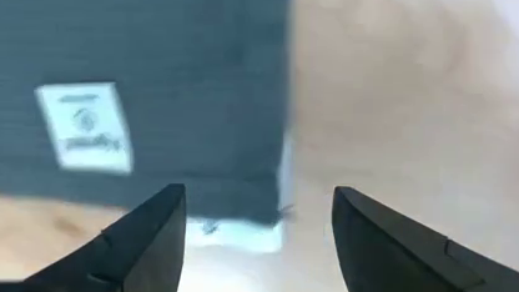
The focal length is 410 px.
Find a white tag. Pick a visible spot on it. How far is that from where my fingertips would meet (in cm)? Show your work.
Where the fingertips would meet: pixel (263, 199), depth ≈ 10.9 cm
White tag: pixel (84, 127), depth ≈ 13.1 cm
Forward = object depth - fingertip depth = 13.1 - 10.9 = 2.2 cm
Right of the fingertips ≈ -5.6 cm
Down from the fingertips ≈ -1.9 cm
Distance = √(forward² + right² + down²) = √(2.2² + (-5.6)² + (-1.9)²) = 6.3 cm
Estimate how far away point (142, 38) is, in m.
0.115
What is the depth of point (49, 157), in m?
0.138
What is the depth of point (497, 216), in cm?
12.4
